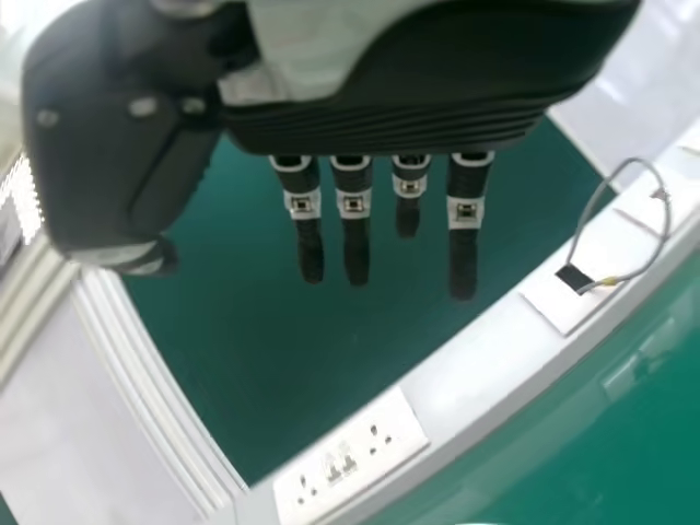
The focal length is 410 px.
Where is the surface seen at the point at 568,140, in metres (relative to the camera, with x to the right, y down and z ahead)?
(0.266, -0.167, 0.513)

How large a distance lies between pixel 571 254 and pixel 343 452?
352 millimetres

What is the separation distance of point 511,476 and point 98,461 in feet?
2.341

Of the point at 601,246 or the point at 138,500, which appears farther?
the point at 138,500

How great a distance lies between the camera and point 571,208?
505 mm

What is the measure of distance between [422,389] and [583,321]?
0.645 feet

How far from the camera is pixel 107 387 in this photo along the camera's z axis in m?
0.608

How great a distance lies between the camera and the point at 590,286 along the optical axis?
40.7 cm

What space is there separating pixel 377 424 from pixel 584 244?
1.060ft

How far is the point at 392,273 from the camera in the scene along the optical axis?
1.785ft

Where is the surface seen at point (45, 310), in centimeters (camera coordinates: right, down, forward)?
(-62.1, 8.9, 63.4)

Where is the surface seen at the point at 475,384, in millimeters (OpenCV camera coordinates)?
(110, 131, 427)

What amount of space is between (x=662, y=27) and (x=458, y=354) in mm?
623

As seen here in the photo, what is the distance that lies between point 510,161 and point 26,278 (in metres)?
0.893

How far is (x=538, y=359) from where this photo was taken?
0.397m

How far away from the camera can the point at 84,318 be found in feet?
2.048

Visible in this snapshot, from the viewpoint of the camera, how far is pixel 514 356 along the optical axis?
420 millimetres

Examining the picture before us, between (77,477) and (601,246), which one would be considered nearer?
(601,246)

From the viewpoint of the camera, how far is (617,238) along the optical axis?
1.388ft

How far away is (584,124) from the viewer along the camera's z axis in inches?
20.53
